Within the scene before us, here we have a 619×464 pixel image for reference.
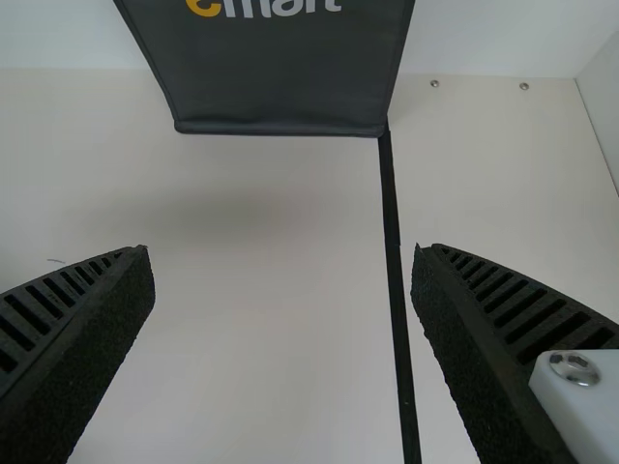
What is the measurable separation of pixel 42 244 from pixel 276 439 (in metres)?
0.365

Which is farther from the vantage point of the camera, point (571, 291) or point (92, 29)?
point (92, 29)

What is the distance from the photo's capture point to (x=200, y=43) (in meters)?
0.415

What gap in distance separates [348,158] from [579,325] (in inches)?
18.24

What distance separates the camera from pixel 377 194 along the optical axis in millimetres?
500

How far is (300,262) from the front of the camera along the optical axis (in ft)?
1.507

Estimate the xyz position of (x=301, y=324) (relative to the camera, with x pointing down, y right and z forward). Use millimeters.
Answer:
(105, -10, 428)

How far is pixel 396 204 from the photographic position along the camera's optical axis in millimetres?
495

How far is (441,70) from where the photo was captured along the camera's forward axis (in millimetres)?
589

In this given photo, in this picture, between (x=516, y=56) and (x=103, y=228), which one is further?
(x=516, y=56)

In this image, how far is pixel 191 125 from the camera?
0.528 metres

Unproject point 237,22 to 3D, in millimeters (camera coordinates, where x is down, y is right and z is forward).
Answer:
(-218, -76, 393)

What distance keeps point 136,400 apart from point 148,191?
254 millimetres

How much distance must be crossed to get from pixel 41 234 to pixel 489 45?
66.4cm

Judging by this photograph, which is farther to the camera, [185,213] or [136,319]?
[185,213]

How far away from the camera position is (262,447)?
376 millimetres

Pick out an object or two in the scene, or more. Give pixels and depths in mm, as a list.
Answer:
- black strip (393, 261): 462 mm

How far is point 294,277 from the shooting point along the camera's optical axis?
45.1 cm
